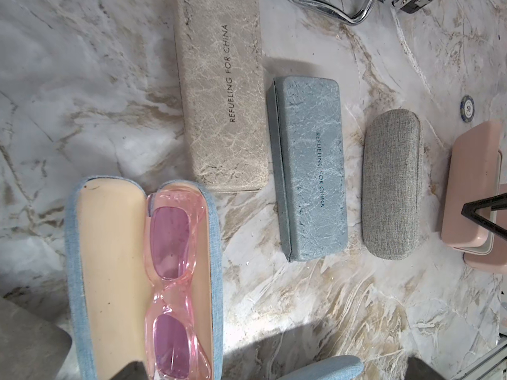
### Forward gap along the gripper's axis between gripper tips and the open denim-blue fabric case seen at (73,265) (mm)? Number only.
62

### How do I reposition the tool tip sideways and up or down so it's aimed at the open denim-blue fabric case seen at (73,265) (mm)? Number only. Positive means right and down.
-116, -1

